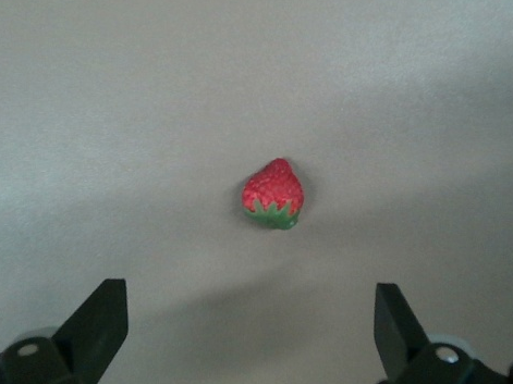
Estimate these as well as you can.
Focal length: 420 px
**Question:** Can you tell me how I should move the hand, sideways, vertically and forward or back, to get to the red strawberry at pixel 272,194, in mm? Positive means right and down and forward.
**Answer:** (8, -35, 45)

